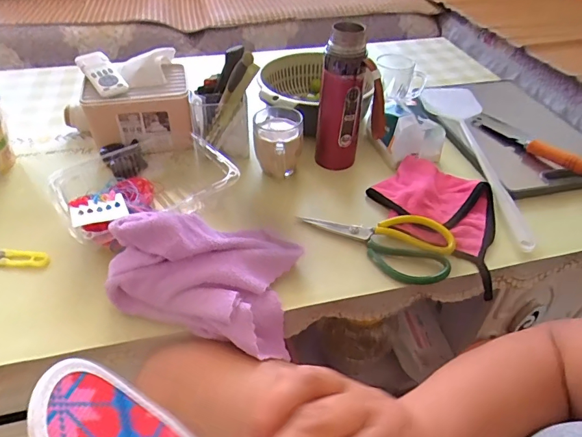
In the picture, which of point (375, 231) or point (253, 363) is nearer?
point (253, 363)

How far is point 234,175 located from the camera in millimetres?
578

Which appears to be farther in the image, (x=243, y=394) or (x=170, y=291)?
(x=170, y=291)

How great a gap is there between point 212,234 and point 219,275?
0.054 metres

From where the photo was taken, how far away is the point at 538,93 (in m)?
1.229

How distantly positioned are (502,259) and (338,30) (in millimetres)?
368

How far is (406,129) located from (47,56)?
118.9 cm

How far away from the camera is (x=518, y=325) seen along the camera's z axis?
72.5 cm

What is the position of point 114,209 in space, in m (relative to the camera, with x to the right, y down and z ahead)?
(-0.225, -0.012, 0.530)

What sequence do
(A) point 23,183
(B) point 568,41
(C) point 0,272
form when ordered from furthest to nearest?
(B) point 568,41
(A) point 23,183
(C) point 0,272

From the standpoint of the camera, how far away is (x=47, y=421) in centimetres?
18.4

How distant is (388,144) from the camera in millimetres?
705

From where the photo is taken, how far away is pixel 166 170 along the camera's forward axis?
26.51 inches

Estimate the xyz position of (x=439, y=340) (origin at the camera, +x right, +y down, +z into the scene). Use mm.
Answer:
(297, 244, 831)

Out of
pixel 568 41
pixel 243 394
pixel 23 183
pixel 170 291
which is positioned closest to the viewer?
pixel 243 394

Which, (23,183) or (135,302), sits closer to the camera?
(135,302)

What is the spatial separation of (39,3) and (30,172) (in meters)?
1.108

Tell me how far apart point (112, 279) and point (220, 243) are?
0.125 meters

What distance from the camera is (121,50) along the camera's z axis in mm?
1319

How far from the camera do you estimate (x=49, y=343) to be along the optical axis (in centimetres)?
45.1

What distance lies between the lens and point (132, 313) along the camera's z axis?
0.469 meters

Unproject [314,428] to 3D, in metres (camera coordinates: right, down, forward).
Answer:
(0.010, 0.091, 0.180)

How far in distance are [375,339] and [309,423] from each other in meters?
0.602
